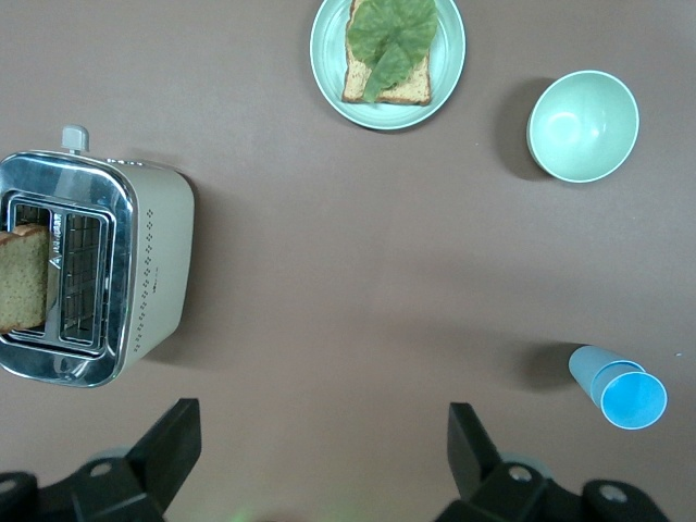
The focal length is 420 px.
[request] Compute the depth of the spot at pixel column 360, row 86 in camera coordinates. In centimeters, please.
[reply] 54.6cm
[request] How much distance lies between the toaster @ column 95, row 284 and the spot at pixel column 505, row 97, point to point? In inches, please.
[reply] 22.1in
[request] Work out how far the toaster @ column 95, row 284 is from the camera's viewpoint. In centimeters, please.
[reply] 46.6cm
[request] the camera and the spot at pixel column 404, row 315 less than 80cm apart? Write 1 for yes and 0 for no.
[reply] 1
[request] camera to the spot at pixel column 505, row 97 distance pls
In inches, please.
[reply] 22.3in
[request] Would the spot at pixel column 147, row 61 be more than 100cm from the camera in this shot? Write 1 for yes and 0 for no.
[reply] 0
